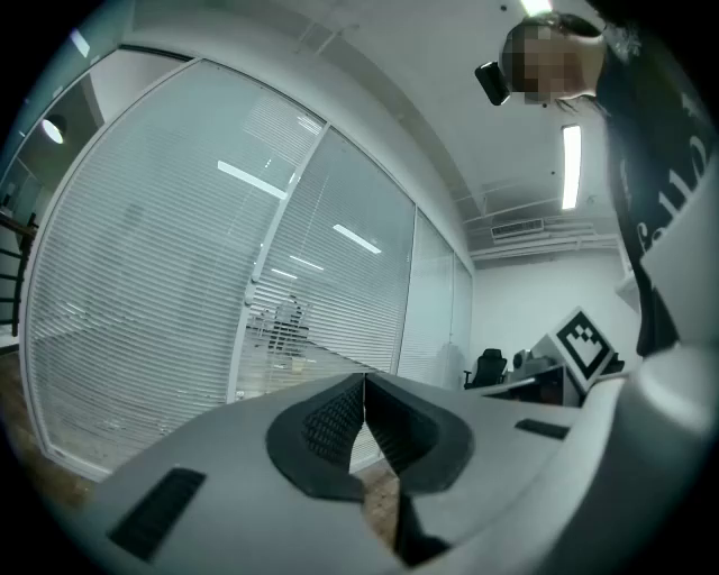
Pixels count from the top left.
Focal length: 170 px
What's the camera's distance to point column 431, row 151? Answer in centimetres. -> 214.0
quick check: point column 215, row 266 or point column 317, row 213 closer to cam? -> point column 215, row 266
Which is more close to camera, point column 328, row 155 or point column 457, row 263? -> point column 328, row 155
